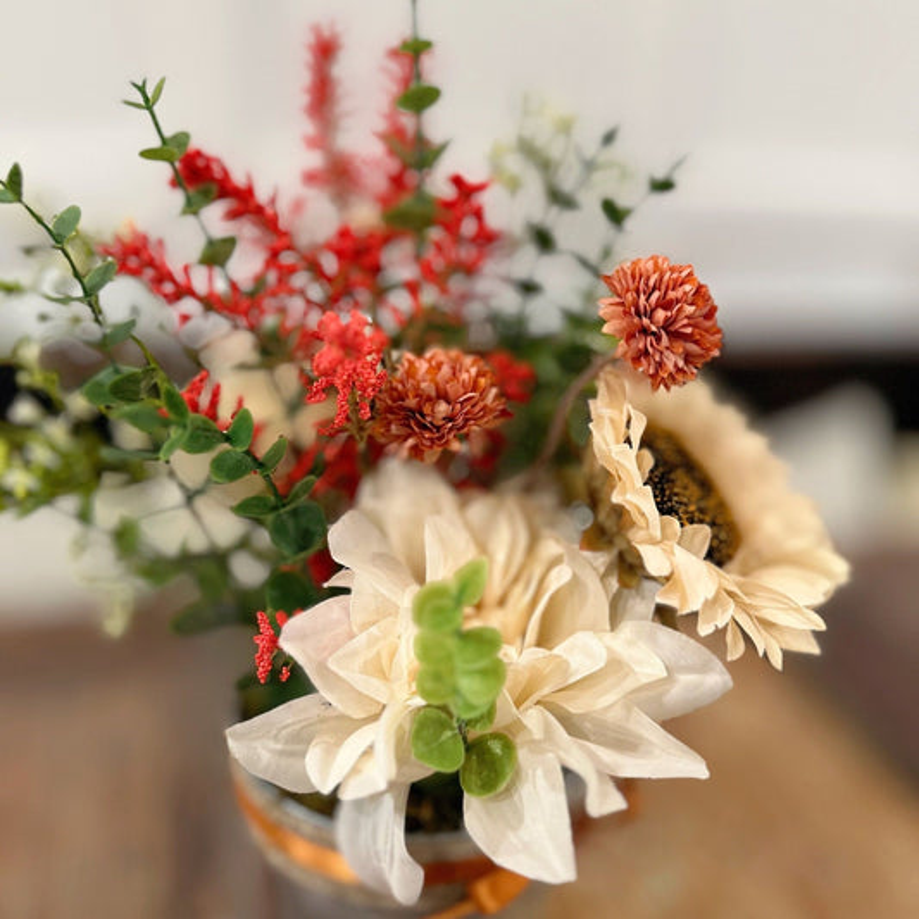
Q: Can you estimate how wide the green leaf at (488, 764) actually is?
a. 16 mm b. 33 mm
A: a. 16 mm
Q: For my lab report, what is the width of the cream petal flower at (537, 702)?
a. 239 mm b. 136 mm
A: b. 136 mm
Q: Using depth, how far is the sunflower center at (690, 493) from the green leaf at (488, 764)?
a. 242 mm b. 132 mm
A: b. 132 mm
Q: Estimate the physical length of the sunflower center at (690, 493) from the picture.
a. 102 mm b. 360 mm c. 192 mm d. 55 mm
A: d. 55 mm
Q: Checking: how far is the cream petal flower at (537, 702) from my camera right now?
a. 797 mm b. 449 mm
A: b. 449 mm
